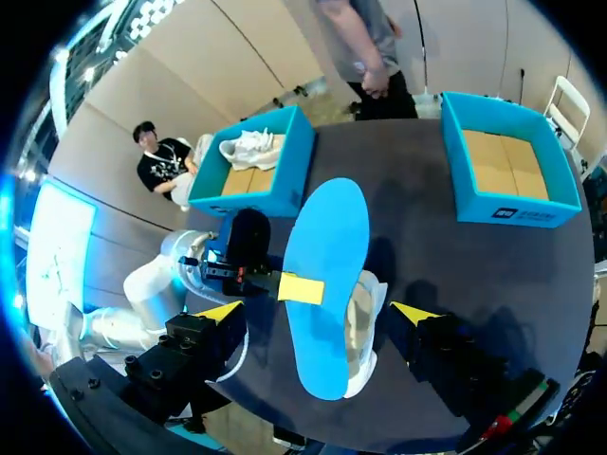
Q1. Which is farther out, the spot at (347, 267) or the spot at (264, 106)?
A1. spot at (264, 106)

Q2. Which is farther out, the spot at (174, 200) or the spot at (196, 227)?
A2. spot at (174, 200)

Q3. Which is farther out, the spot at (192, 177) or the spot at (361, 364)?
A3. spot at (192, 177)

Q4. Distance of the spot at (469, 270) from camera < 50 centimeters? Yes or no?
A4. Yes.

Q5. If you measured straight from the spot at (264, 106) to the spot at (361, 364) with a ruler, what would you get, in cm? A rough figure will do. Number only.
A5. 258

